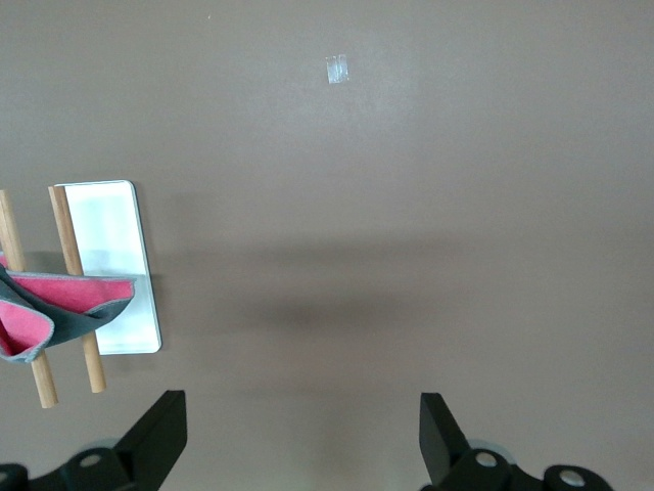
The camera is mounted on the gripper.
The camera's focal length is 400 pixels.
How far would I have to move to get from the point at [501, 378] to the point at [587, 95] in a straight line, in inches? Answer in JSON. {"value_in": 14.9}
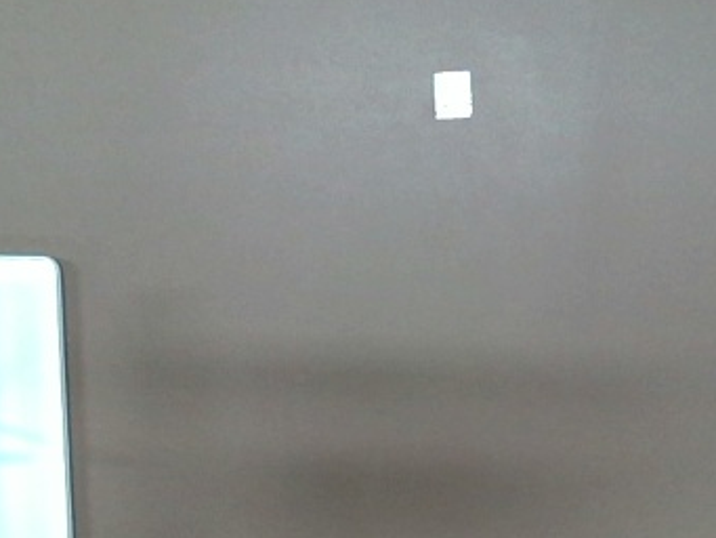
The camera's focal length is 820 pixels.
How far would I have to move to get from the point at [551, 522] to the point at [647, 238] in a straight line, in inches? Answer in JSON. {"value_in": 8.3}
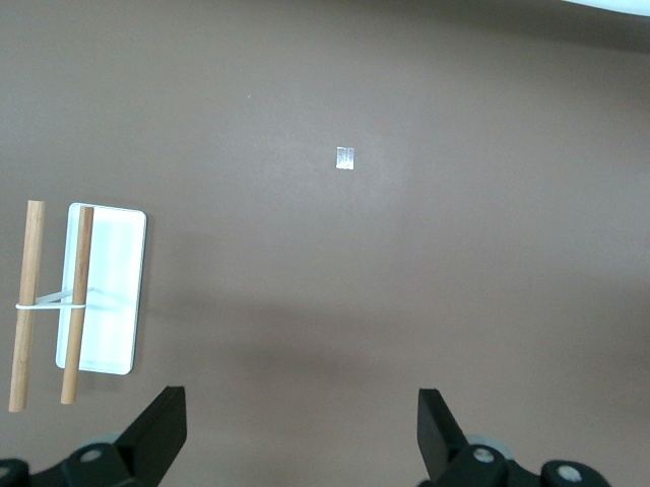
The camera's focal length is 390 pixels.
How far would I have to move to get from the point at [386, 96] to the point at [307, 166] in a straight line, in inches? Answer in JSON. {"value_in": 6.0}
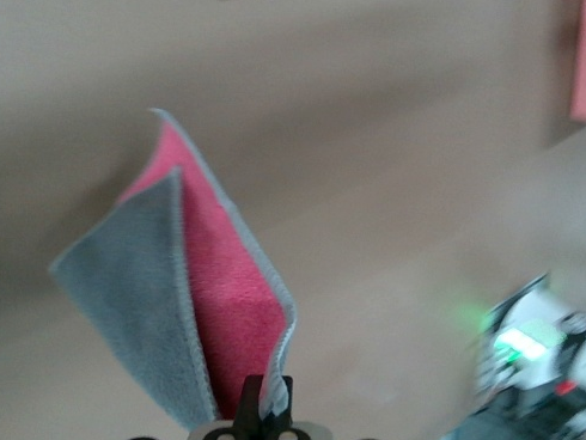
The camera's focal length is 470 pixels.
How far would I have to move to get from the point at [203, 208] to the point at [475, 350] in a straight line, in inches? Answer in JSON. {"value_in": 33.5}
